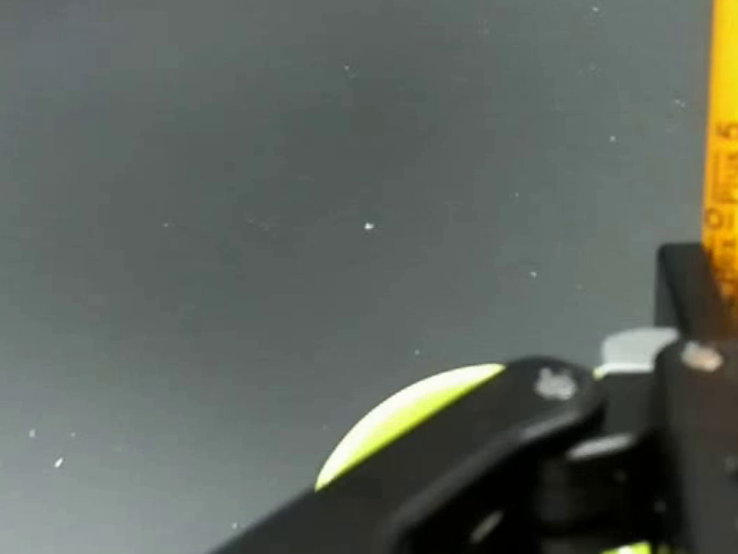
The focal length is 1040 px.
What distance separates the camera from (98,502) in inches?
12.66

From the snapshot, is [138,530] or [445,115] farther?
[445,115]

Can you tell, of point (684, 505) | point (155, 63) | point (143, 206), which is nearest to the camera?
point (684, 505)

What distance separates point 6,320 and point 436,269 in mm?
136

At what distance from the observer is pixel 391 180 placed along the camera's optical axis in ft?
1.240

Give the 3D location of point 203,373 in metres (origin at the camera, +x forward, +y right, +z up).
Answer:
(0.341, -0.050, -0.029)

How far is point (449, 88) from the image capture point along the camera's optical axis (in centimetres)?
40.0

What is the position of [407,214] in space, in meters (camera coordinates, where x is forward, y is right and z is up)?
(0.370, 0.014, 0.022)

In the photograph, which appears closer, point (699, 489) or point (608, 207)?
point (699, 489)

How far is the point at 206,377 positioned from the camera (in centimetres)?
34.0

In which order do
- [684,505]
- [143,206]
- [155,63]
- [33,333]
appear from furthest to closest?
1. [155,63]
2. [143,206]
3. [33,333]
4. [684,505]

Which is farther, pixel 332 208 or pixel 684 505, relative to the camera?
pixel 332 208

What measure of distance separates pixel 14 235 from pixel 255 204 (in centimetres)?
7.7

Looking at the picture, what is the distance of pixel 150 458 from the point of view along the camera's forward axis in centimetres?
32.7

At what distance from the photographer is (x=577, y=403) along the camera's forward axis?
0.116 m

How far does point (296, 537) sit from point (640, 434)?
43mm

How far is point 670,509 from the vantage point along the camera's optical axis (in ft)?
0.311

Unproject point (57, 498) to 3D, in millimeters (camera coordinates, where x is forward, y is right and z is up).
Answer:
(322, -87, -62)

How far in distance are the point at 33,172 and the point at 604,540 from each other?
30.1cm

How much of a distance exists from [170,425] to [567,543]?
225mm

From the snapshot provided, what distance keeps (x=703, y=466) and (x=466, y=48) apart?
33.3 cm

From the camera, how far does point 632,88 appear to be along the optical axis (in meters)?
0.400

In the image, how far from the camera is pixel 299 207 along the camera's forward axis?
37.3cm
